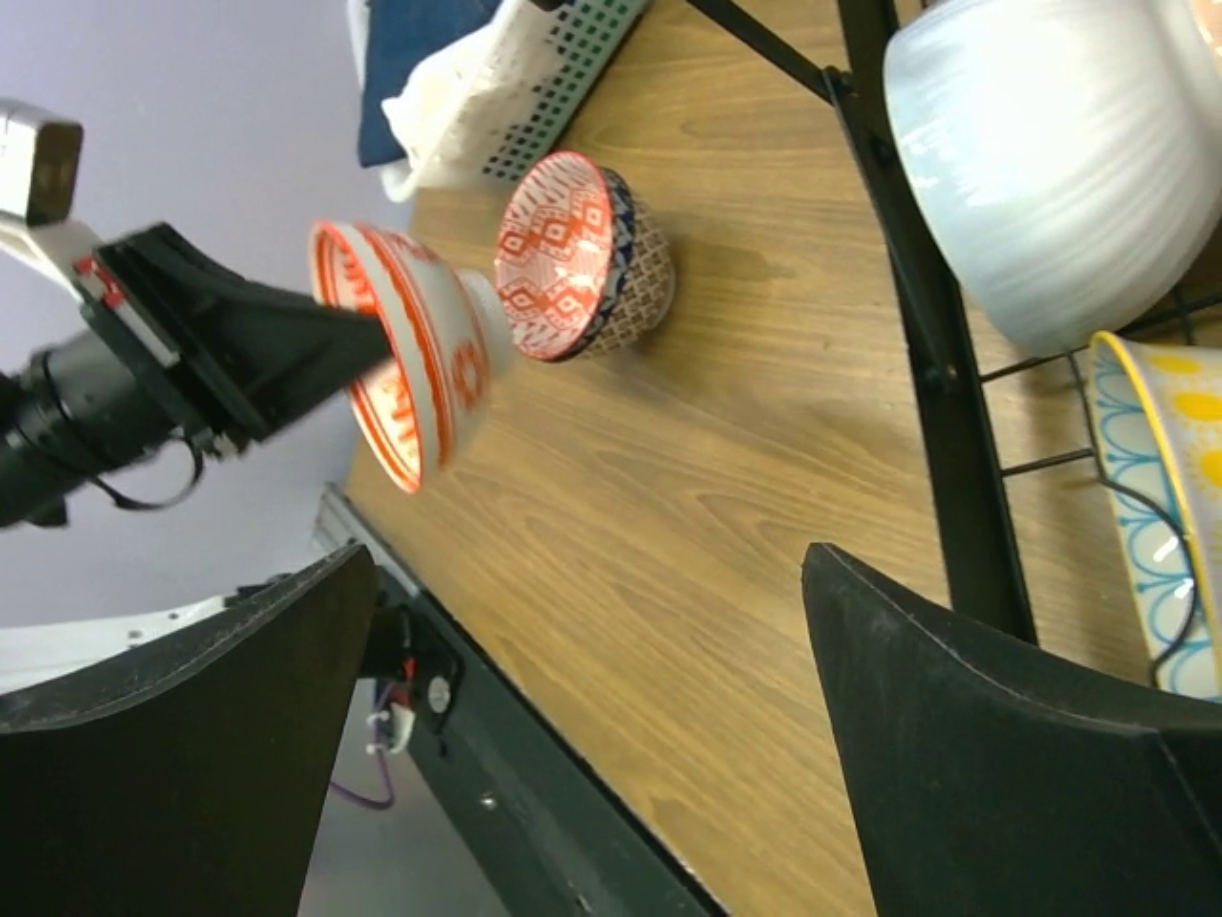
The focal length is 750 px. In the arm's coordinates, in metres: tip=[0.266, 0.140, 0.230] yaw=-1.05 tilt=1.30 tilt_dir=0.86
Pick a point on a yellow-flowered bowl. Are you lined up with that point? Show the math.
Yellow-flowered bowl: at (1156, 396)
Where the gripper would land, going straight down: (1034, 604)
Gap right in the picture: about 0.077 m
Gap up in the picture: about 0.035 m
Picture right, in the arm's axes = (cos(yaw), sin(yaw)) = (cos(-1.05), sin(-1.05)) = (0.498, -0.867)
Picture up, in the arm's axes = (-sin(yaw), cos(yaw)) = (0.867, 0.498)
Move = gap right * picture right + gap up * picture up = 0.077 * (0.498, -0.867) + 0.035 * (0.867, 0.498) = (0.069, -0.049) m
New position = tip + move = (0.266, 0.140) + (0.069, -0.049) = (0.335, 0.091) m
Distance to move = sqrt(0.069^2 + (-0.049)^2) = 0.085 m
Lined up (within 0.02 m)? 0.085 >= 0.02, so no
